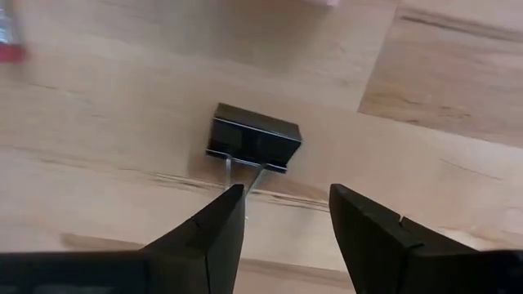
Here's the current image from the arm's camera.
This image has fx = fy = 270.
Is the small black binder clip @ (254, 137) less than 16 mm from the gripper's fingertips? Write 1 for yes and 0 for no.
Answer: 0
